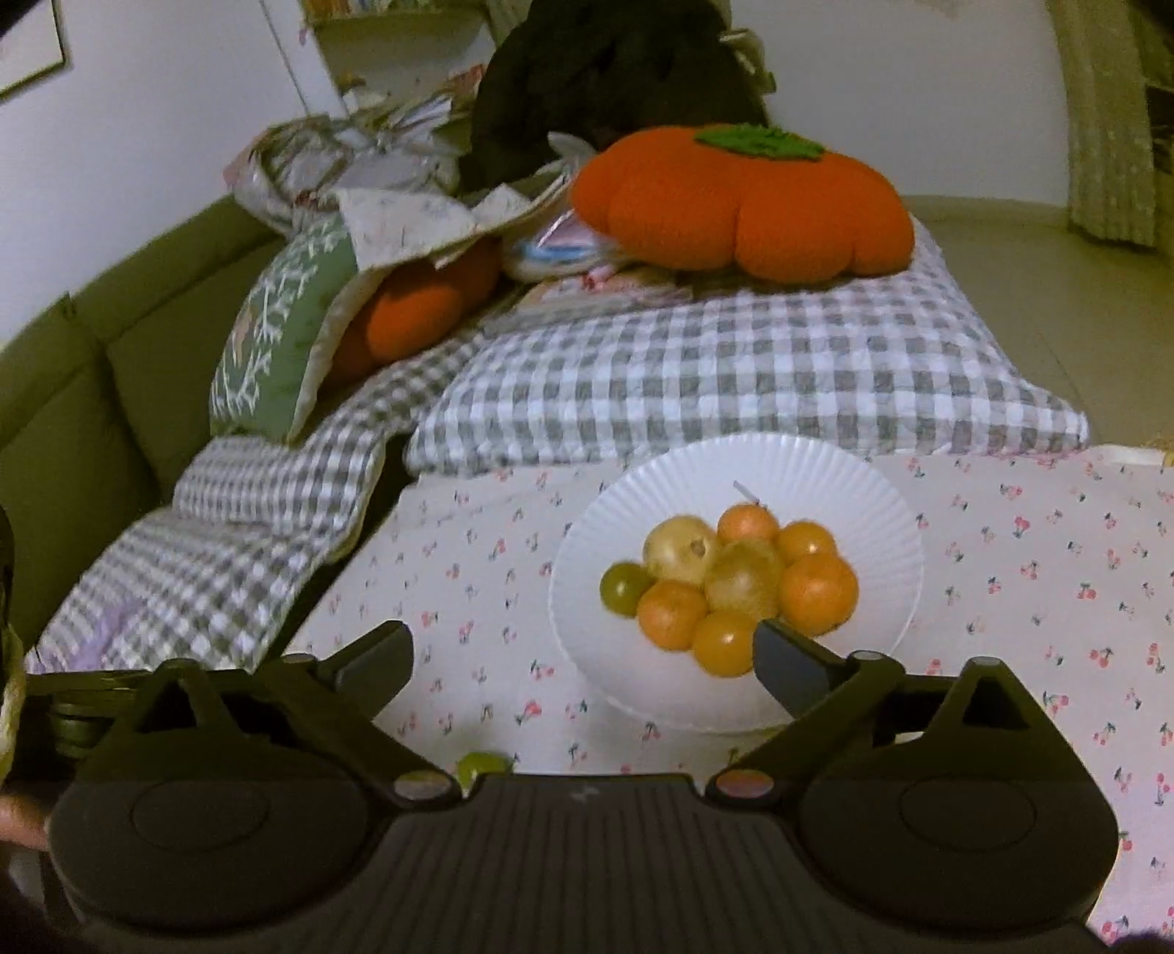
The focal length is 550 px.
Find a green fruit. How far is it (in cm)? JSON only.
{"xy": [625, 581], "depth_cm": 29.5}
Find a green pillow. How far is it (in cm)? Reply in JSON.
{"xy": [295, 316], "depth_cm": 52.9}
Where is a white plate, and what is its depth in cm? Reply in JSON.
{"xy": [800, 478], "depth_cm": 32.7}
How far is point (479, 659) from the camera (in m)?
0.347
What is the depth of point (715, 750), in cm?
25.1
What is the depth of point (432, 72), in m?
1.576
